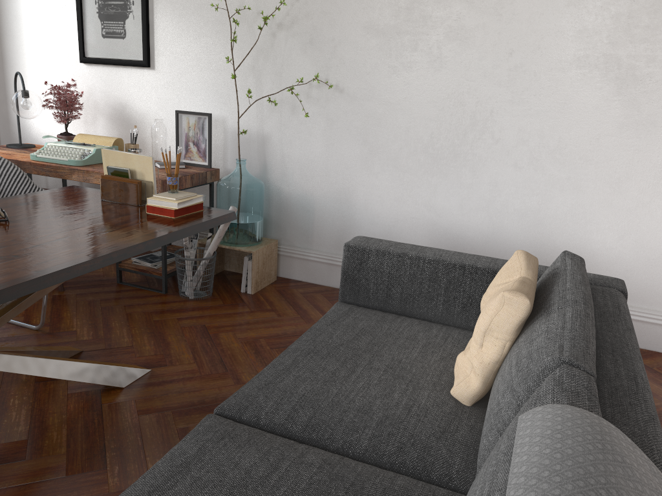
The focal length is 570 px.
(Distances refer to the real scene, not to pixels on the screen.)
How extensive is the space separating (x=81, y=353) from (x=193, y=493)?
1.72 metres

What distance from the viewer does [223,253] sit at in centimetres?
416

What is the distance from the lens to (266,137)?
3.95 metres

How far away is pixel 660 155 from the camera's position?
310cm

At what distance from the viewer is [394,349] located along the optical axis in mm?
2243

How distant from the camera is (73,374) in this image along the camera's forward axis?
2387 millimetres

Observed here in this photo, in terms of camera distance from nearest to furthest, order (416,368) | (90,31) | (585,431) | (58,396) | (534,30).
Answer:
(585,431), (416,368), (58,396), (534,30), (90,31)

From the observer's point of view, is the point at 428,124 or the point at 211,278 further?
the point at 211,278

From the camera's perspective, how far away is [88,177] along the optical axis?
11.8ft

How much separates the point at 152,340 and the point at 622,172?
2.73m

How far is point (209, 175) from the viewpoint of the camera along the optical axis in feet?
12.7

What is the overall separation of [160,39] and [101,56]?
546 mm

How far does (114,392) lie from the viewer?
8.29 ft

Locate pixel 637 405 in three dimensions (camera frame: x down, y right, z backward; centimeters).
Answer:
(36, 76, -143)

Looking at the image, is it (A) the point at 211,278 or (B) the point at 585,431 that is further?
(A) the point at 211,278

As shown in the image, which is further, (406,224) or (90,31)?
(90,31)

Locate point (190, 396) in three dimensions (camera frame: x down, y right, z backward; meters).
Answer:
(0.60, -0.62, -2.54)

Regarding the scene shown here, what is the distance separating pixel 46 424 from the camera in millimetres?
2273

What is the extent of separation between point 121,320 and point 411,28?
7.89 ft

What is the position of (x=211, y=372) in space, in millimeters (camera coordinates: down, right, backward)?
(541, -576, -2752)

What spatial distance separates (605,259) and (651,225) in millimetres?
300

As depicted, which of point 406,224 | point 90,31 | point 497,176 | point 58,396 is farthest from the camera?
point 90,31

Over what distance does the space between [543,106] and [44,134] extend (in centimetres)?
383
